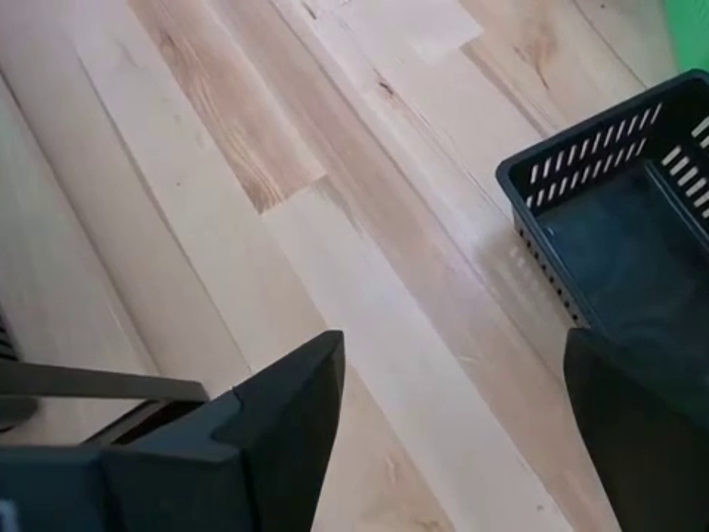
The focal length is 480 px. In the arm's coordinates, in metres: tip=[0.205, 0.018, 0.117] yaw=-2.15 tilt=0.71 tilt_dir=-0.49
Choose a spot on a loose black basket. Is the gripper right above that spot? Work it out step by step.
Loose black basket: pixel (689, 253)
Spot straight below the gripper: (459, 397)
Error right in the picture: about 0.120 m
Error up in the picture: about 0.072 m
Picture right, in the arm's axes = (cos(yaw), sin(yaw)) = (cos(-2.15), sin(-2.15)) = (-0.547, -0.837)
Picture up, in the arm's axes = (-sin(yaw), cos(yaw)) = (0.837, -0.547)
Move = error right * picture right + error up * picture up = 0.120 * (-0.547, -0.837) + 0.072 * (0.837, -0.547) = (-0.005, -0.140) m
Goal = tip + move = (0.205, 0.018) + (-0.005, -0.140) = (0.200, -0.122) m
Length of the move = sqrt((-0.005)^2 + (-0.140)^2) = 0.140 m
Lined up (within 0.02 m)? 0.140 >= 0.02, so no
